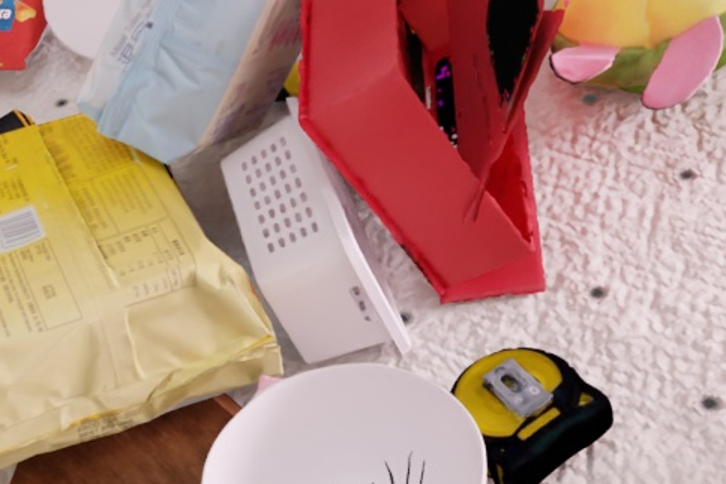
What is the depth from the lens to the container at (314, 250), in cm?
66.8
